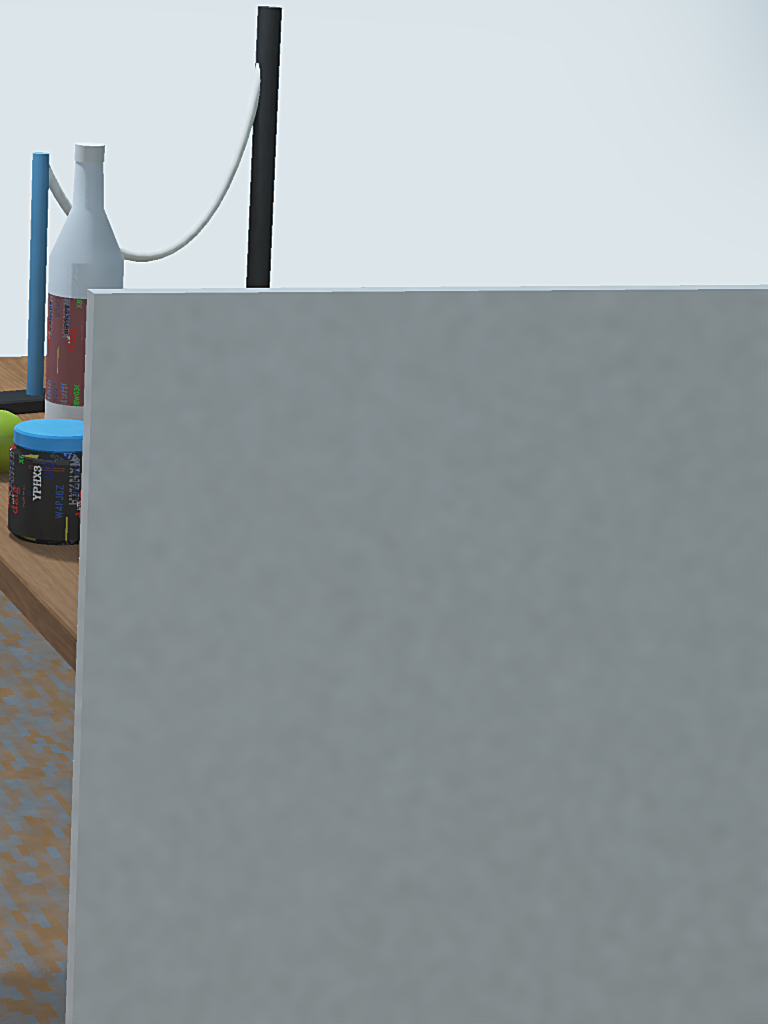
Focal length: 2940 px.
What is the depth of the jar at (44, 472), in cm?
268.1
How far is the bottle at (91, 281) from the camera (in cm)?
294.0
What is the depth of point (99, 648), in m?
2.24
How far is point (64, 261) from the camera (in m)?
2.95
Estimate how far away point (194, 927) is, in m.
2.33
